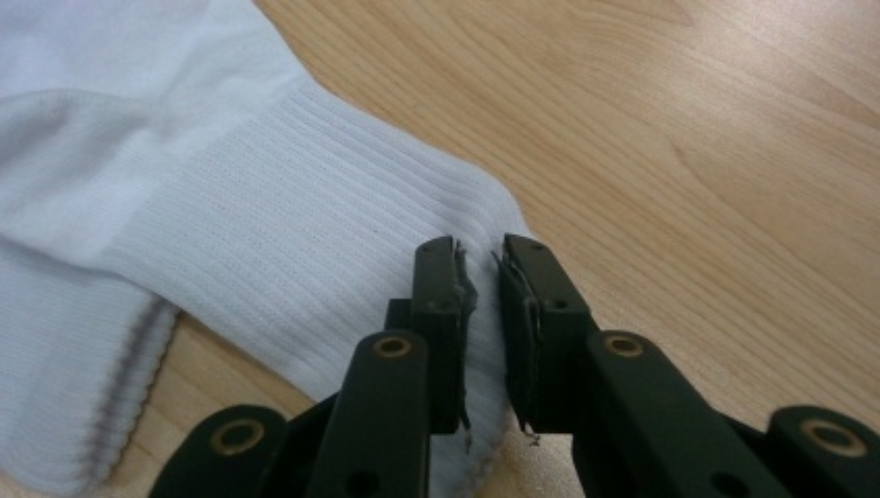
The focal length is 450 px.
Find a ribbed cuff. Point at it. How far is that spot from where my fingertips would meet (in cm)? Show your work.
Where the fingertips would meet: pixel (474, 283), depth ≈ 11.2 cm
Ribbed cuff: pixel (272, 239), depth ≈ 9.9 cm
Forward = object depth − fingertip depth = 9.9 − 11.2 = -1.3 cm
Right of the fingertips ≈ -4.5 cm
Down from the fingertips ≈ -1.1 cm
Distance = √(forward² + right² + down²) = √((-1.3)² + (-4.5)² + (-1.1)²) = 4.8 cm
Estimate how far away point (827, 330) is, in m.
0.120
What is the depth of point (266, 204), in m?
0.102
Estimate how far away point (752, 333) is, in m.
0.119
